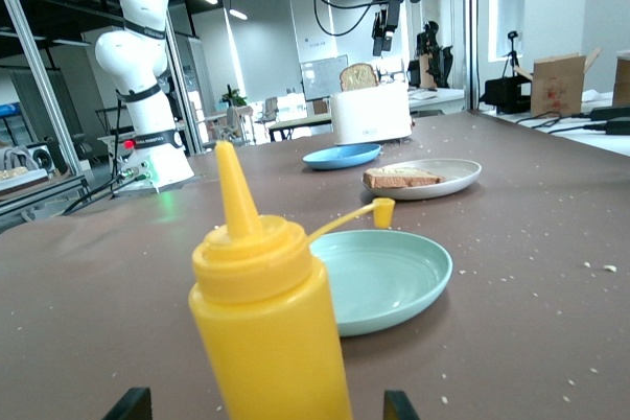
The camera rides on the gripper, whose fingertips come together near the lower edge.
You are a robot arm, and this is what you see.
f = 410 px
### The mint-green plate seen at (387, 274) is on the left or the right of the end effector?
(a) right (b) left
(a)

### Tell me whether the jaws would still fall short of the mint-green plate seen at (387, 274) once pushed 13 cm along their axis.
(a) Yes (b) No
(a)

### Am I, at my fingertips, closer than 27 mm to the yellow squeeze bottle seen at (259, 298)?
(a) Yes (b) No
(b)

